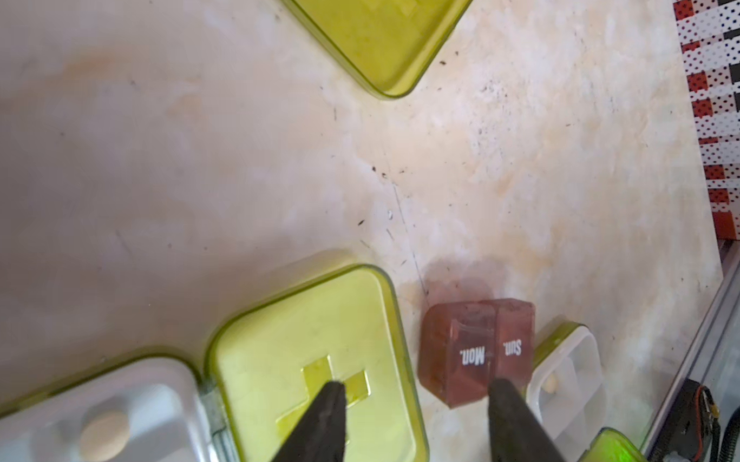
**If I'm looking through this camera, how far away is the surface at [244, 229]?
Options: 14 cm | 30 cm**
14 cm

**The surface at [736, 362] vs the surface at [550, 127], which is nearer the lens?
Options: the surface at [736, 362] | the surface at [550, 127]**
the surface at [550, 127]

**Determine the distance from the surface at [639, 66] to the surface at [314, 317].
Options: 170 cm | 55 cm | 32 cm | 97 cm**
32 cm

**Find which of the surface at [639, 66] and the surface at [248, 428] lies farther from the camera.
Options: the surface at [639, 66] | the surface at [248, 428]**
the surface at [639, 66]

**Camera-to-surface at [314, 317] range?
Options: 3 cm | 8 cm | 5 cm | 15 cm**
15 cm

